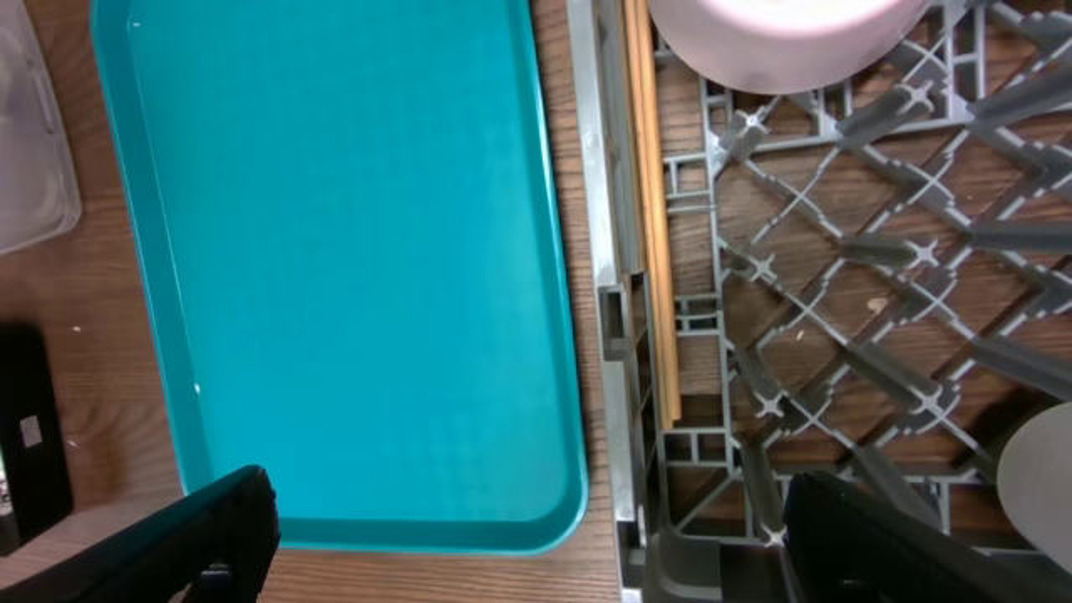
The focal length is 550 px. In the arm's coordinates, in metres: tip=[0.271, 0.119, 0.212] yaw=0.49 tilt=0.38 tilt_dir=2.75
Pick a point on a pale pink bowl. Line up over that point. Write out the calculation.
Pale pink bowl: pixel (773, 47)
Spot straight below the gripper: (609, 347)
Gap right in the image ~ 0.056 m
Gap up in the image ~ 0.113 m
Image right, in the arm's axes = (cos(yaw), sin(yaw)) = (cos(0.49), sin(0.49)) = (0.882, 0.471)
Image up, in the arm's axes = (-sin(yaw), cos(yaw)) = (-0.471, 0.882)
Move = gap right * image right + gap up * image up = 0.056 * (0.882, 0.471) + 0.113 * (-0.471, 0.882) = (-0.004, 0.126) m
New position = tip + move = (0.271, 0.119) + (-0.004, 0.126) = (0.267, 0.245) m
Length of the move = sqrt((-0.004)**2 + 0.126**2) = 0.126 m
Lined up already (within 0.02 m)? 0.126 >= 0.02, so no
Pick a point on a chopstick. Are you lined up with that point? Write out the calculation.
Chopstick: pixel (672, 379)
Spot straight below the gripper: (609, 347)
Gap right in the image ~ 0.025 m
Gap up in the image ~ -0.032 m
Image right, in the arm's axes = (cos(yaw), sin(yaw)) = (cos(0.49), sin(0.49)) = (0.882, 0.471)
Image up, in the arm's axes = (-sin(yaw), cos(yaw)) = (-0.471, 0.882)
Move = gap right * image right + gap up * image up = 0.025 * (0.882, 0.471) + (-0.032) * (-0.471, 0.882) = (0.037, -0.016) m
New position = tip + move = (0.271, 0.119) + (0.037, -0.016) = (0.308, 0.103) m
Length of the move = sqrt(0.037**2 + (-0.016)**2) = 0.040 m
Lined up (within 0.02 m)? 0.040 >= 0.02, so no
